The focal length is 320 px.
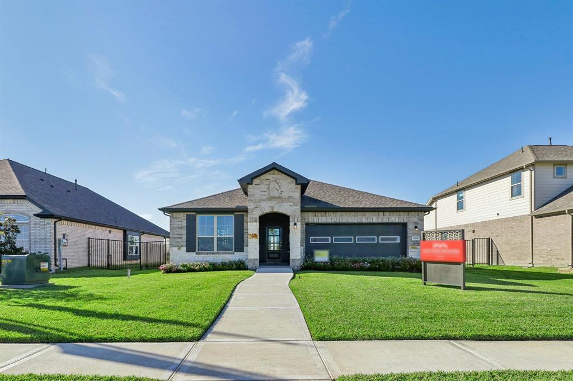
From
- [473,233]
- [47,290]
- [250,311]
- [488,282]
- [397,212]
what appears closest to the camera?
[250,311]

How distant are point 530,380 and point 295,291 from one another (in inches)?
243

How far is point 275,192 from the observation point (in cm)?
1585

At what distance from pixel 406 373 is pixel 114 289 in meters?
8.83

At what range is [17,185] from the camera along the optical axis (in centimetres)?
1719

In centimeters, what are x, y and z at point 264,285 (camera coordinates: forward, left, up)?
(1045, 71, -311)

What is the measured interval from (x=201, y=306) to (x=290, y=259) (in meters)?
8.85

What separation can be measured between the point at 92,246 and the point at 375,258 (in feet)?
56.3

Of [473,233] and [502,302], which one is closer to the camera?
[502,302]

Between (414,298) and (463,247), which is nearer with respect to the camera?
(414,298)

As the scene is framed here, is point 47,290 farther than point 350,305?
Yes

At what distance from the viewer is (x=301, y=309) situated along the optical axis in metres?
7.15

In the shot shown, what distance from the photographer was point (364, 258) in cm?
1569

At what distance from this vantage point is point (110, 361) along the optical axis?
4258mm

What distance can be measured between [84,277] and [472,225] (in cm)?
2447

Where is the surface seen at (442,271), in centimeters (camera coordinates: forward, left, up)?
(1046, -513, -267)

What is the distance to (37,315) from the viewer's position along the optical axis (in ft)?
21.1

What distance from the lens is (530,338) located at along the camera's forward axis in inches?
205

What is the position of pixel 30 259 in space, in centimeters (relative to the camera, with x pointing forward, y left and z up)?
(1046, 840, -227)

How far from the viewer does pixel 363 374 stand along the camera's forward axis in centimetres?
389

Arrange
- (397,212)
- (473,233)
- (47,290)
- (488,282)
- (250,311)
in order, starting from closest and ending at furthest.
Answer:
(250,311) → (47,290) → (488,282) → (397,212) → (473,233)

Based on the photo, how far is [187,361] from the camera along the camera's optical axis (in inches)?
170

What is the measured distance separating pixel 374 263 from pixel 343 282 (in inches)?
206
